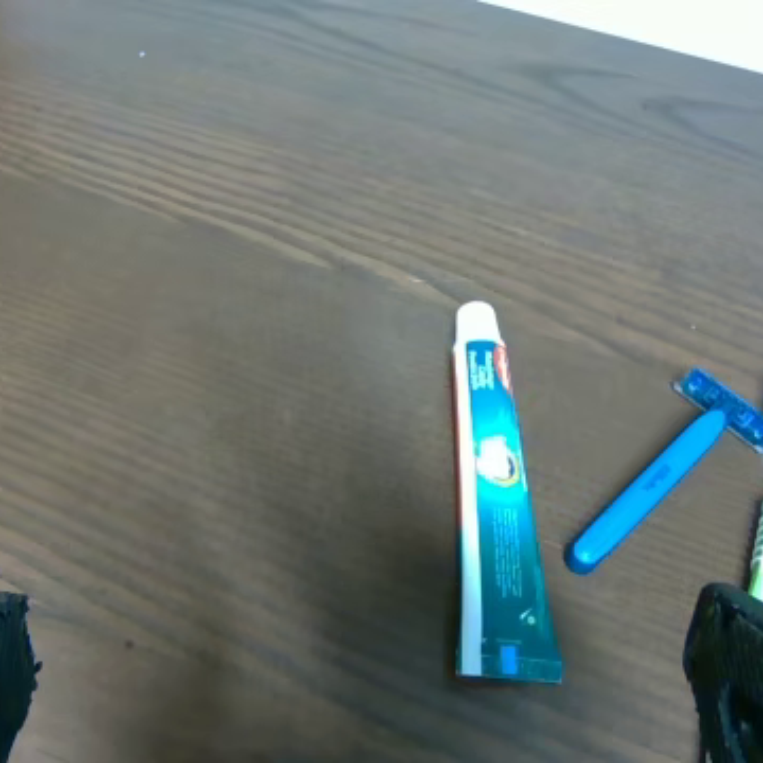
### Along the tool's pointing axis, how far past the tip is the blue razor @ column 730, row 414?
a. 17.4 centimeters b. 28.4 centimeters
a.

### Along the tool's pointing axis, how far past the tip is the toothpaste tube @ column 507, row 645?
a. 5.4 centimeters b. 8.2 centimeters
b.

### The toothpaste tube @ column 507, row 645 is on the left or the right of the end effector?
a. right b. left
a.

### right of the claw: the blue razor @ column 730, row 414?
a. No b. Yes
b.

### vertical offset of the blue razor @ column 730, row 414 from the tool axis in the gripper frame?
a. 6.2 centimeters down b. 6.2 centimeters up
a.

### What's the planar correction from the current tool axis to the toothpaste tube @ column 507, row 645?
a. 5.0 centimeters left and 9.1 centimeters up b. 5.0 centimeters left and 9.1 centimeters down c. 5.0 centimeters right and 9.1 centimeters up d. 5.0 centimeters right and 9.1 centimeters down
d.

